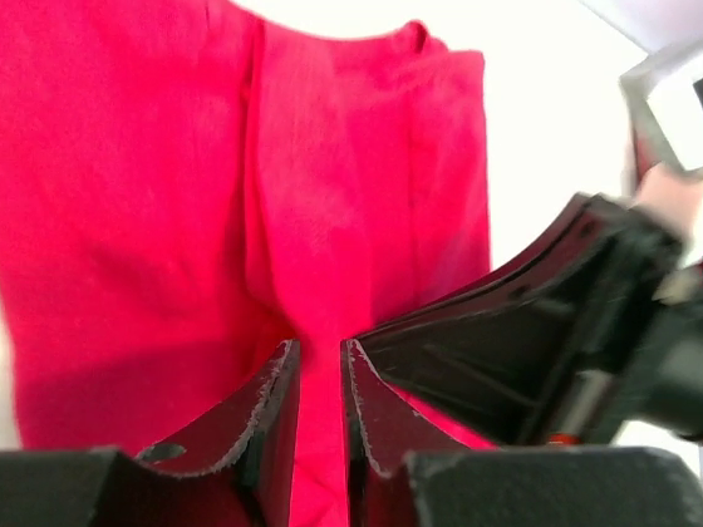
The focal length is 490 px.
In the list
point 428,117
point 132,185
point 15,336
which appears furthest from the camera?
point 428,117

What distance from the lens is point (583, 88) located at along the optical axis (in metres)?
0.416

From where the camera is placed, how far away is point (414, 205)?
0.251 metres

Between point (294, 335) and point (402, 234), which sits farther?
point (402, 234)

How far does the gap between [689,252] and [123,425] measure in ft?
0.641

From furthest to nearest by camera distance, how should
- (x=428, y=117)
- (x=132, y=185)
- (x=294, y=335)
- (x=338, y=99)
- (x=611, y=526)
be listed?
(x=428, y=117) → (x=338, y=99) → (x=294, y=335) → (x=132, y=185) → (x=611, y=526)

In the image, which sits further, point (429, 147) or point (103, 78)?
point (429, 147)

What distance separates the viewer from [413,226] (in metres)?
0.250

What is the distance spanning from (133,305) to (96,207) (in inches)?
1.34

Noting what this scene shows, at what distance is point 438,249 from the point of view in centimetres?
25.9

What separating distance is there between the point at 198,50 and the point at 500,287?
0.146m

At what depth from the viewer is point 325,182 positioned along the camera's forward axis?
0.209 metres

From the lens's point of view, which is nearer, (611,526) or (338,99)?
(611,526)

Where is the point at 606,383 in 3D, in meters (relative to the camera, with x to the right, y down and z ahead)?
(0.090, 0.042, 0.171)

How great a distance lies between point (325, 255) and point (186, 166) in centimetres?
6.5

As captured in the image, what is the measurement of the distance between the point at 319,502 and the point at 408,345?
0.076m

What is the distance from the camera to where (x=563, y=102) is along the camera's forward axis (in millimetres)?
390

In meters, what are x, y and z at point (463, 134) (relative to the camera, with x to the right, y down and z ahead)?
(0.062, -0.071, 0.269)

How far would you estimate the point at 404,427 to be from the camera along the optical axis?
0.082 m

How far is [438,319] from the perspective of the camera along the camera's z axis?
0.198 metres

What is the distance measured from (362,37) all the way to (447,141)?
2.70 inches

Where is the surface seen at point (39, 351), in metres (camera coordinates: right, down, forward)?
(-0.094, 0.027, 0.145)

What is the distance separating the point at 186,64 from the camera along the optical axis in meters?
0.177
